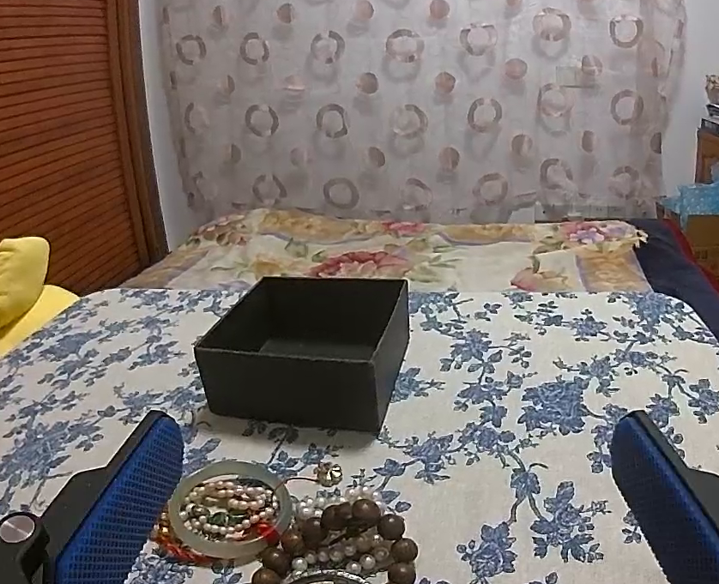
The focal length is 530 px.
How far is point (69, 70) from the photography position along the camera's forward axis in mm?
1100

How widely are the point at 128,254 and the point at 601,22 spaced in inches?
77.37

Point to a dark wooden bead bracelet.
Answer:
(345, 576)

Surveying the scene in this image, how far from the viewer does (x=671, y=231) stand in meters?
1.361

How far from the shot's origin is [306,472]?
313 mm

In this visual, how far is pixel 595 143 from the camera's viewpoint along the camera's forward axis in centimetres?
201.3

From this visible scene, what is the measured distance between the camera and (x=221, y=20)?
208.7 cm

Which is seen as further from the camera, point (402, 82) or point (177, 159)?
point (177, 159)

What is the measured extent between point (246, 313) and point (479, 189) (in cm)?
194.2

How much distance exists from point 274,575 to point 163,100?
245.4 cm

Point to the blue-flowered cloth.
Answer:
[572,448]

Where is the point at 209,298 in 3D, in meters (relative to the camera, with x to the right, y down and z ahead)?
(-0.165, 0.007, 0.567)

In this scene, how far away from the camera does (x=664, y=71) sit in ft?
5.923

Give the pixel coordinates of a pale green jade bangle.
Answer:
(229, 508)

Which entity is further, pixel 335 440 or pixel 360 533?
pixel 335 440

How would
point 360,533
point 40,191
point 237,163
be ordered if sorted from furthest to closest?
point 237,163 > point 40,191 > point 360,533

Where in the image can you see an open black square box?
(306,353)

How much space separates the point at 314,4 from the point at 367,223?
1.082 meters

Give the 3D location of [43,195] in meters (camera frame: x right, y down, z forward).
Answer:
(-0.742, -0.214, 1.062)

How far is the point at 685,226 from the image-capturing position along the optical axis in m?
1.607

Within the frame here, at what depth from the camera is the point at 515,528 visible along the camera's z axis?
0.255 meters
